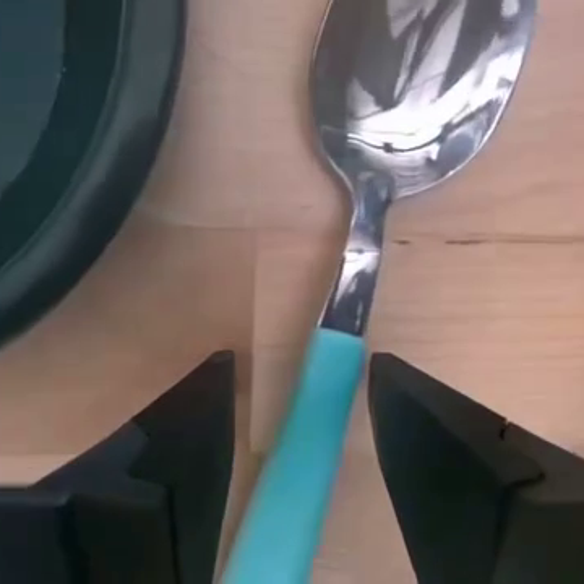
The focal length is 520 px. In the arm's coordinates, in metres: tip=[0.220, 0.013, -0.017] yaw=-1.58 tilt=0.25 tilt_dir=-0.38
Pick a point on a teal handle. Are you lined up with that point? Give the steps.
Teal handle: at (281, 528)
Going straight down, the gripper lands at: (310, 379)
Offset right in the picture ≈ -0.007 m
Offset up in the picture ≈ -0.026 m
Picture right, in the arm's axes = (cos(yaw), sin(yaw)) = (cos(-1.58), sin(-1.58)) = (-0.009, -1.000)
Picture up, in the arm's axes = (-sin(yaw), cos(yaw)) = (1.000, -0.009)
Move = offset right × picture right + offset up × picture up = -0.007 × (-0.009, -1.000) + (-0.026) × (1.000, -0.009) = (-0.026, 0.007) m
Goal = tip + move = (0.220, 0.013) + (-0.026, 0.007) = (0.194, 0.020) m
Distance to move = √((-0.026)² + 0.007²) = 0.027 m
Lined up (within 0.02 m)? 0.027 ≥ 0.02, so no
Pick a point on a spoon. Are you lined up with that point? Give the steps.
Spoon: at (417, 59)
Going straight down, the gripper lands at: (310, 379)
Offset right in the picture ≈ 0.018 m
Offset up in the picture ≈ 0.063 m
Picture right, in the arm's axes = (cos(yaw), sin(yaw)) = (cos(-1.58), sin(-1.58)) = (-0.009, -1.000)
Picture up, in the arm's axes = (-sin(yaw), cos(yaw)) = (1.000, -0.009)
Move = offset right × picture right + offset up × picture up = 0.018 × (-0.009, -1.000) + 0.063 × (1.000, -0.009) = (0.063, -0.019) m
Goal = tip + move = (0.220, 0.013) + (0.063, -0.019) = (0.283, -0.006) m
Distance to move = √(0.063² + (-0.019)²) = 0.066 m
Lined up (within 0.02 m)? 0.066 ≥ 0.02, so no
